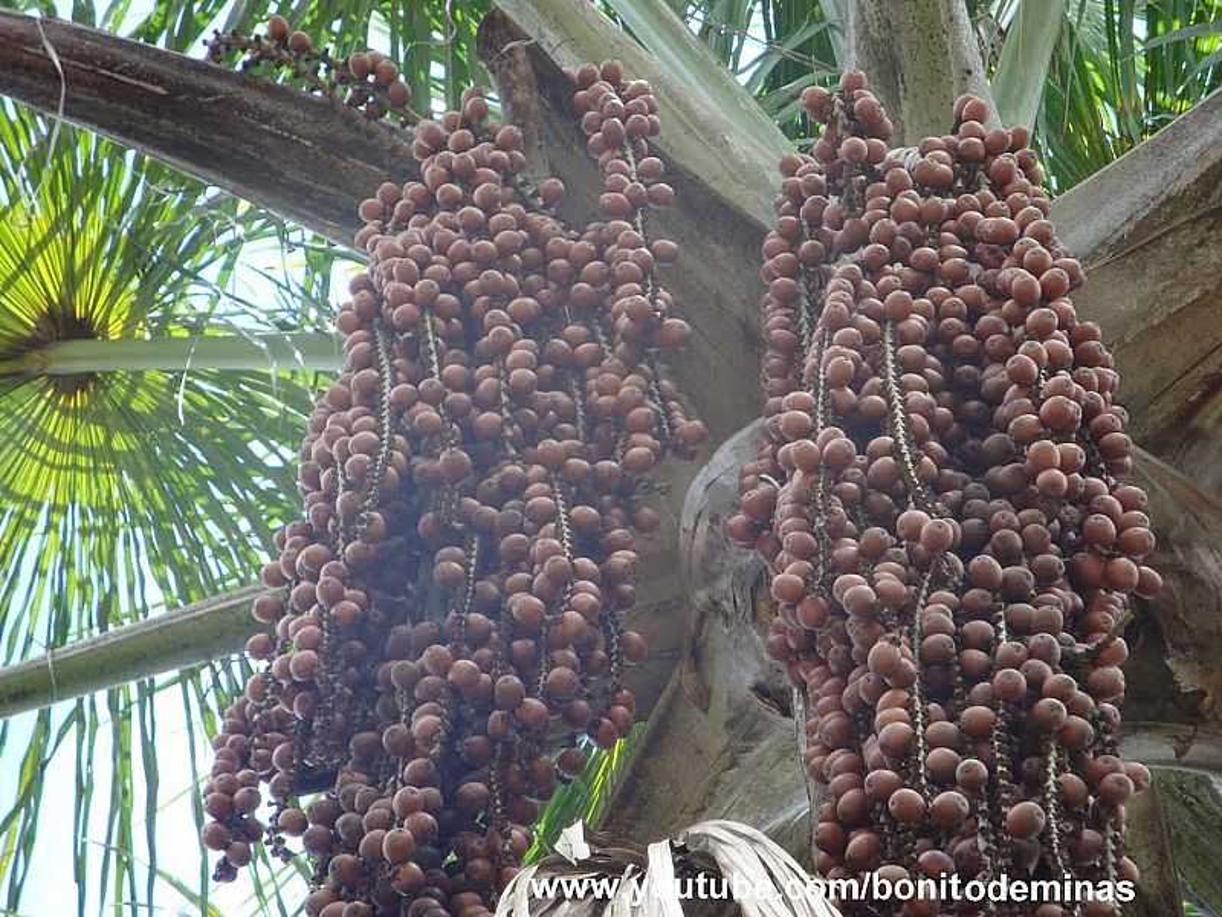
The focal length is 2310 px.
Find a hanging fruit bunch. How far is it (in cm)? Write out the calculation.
Pixel: (318, 69)
Opposite edges: (213, 35), (410, 100)
Size in the image = sqrt((410 - 213)^2 + (100 - 35)^2) = 207 px
True size: about 31.0 cm
Distance from the camera = focal length * true size / size in the image = 2310 * 31.0 / 207 = 345.9 cm
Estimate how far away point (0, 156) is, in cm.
450.5
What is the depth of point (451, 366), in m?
3.180
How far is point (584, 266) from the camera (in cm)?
330.1
